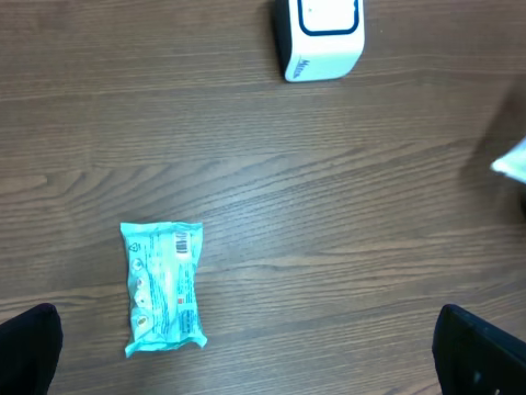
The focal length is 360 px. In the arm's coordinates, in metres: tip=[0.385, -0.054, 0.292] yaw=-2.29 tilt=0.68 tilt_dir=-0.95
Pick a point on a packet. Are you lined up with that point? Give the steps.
Packet: at (163, 245)
Spot straight below the gripper: (190, 286)
Offset right in the image ≈ -0.030 m
Offset up in the image ≈ 0.042 m
Image right, in the arm's axes = (cos(yaw), sin(yaw)) = (cos(-2.29), sin(-2.29)) = (-0.659, -0.752)
Image up, in the arm's axes = (-sin(yaw), cos(yaw)) = (0.752, -0.659)
Move = offset right × image right + offset up × image up = -0.030 × (-0.659, -0.752) + 0.042 × (0.752, -0.659) = (0.051, -0.005) m
New position = tip + move = (0.385, -0.054) + (0.051, -0.005) = (0.436, -0.059) m
Distance to move = √(0.051² + (-0.005)²) = 0.051 m
Lined up (within 0.02 m)? 0.051 ≥ 0.02, so no
